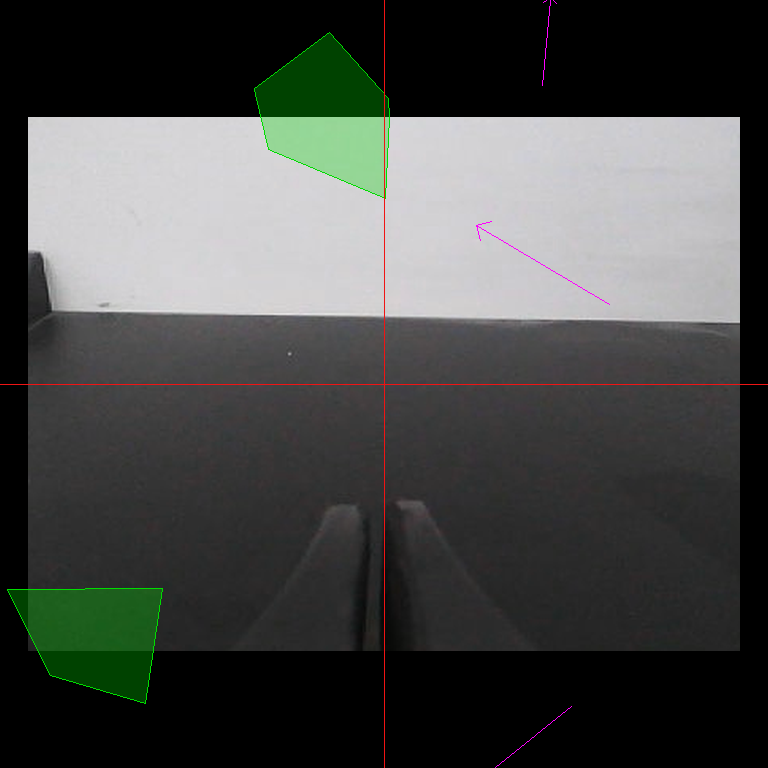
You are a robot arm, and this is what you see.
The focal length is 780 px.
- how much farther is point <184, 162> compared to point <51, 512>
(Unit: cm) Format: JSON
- {"result_cm": 32.7}
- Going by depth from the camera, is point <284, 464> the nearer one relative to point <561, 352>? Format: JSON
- {"result": true}
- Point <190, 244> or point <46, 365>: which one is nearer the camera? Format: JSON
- {"result": "point <46, 365>"}
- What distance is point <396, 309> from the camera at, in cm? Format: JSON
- {"result_cm": 87.2}
